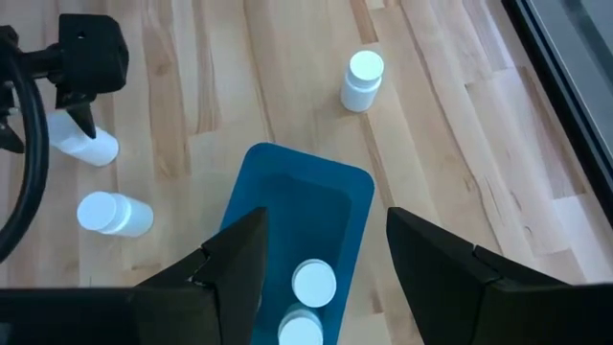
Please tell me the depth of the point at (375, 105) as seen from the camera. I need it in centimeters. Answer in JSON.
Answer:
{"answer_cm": 38.6}
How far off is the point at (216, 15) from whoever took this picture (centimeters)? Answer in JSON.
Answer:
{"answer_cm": 42.5}
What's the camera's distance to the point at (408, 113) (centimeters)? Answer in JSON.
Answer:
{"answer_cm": 38.3}
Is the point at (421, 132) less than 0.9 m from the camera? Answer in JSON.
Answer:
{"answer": true}
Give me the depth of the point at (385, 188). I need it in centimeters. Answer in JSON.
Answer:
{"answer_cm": 35.8}
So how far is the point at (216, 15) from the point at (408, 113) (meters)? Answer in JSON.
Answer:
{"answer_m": 0.288}
